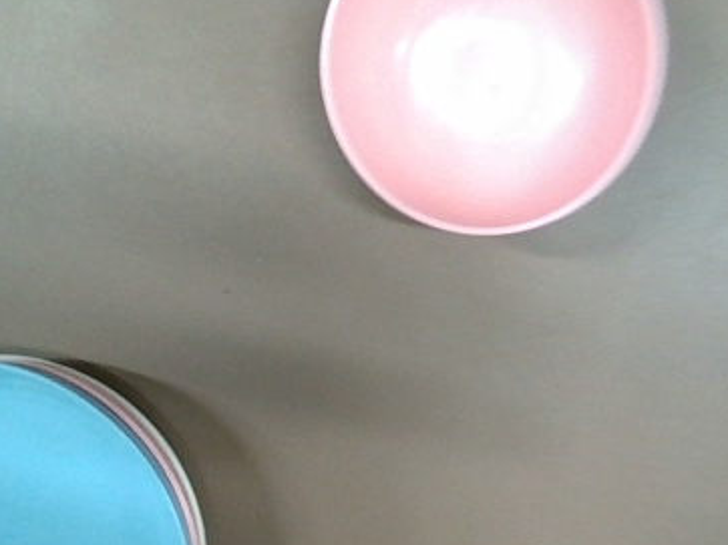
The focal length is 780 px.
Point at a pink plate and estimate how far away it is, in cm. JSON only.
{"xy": [491, 43], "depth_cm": 35.3}
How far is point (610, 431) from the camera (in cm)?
39.3
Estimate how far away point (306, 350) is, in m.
0.40
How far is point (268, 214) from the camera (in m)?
0.39
